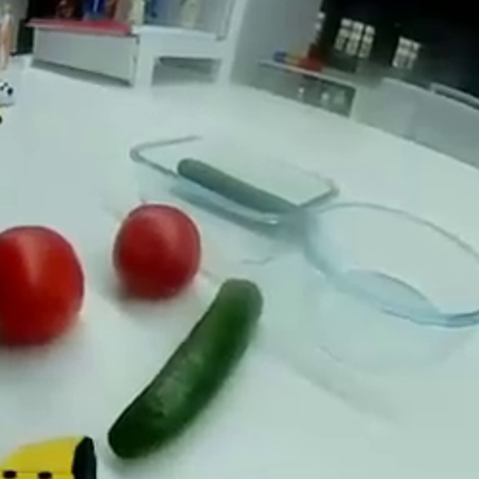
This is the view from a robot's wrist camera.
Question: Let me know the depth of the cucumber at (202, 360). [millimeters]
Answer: That's 217mm.

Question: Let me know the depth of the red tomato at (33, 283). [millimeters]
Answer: That's 199mm.

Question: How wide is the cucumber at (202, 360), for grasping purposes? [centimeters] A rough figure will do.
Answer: I'd estimate 3cm.

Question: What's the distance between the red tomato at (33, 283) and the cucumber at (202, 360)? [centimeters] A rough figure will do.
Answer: 11cm

